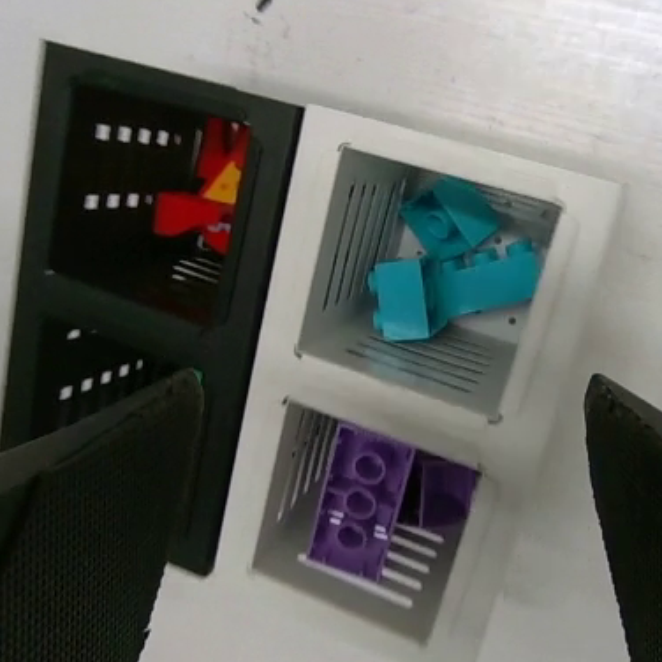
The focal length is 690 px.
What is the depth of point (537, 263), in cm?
28.8
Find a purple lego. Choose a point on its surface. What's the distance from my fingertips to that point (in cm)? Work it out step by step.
Where the fingertips would meet: pixel (390, 388), depth ≈ 14.9 cm
Purple lego: pixel (367, 481), depth ≈ 26.9 cm
Forward = object depth − fingertip depth = 26.9 − 14.9 = 12.0 cm
Right of the fingertips ≈ -1.4 cm
Down from the fingertips ≈ 5.0 cm
Straight-line distance = √(forward² + right² + down²) = √(12.0² + (-1.4)² + 5.0²) = 13.1 cm
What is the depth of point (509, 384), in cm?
22.6
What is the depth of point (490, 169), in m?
0.216
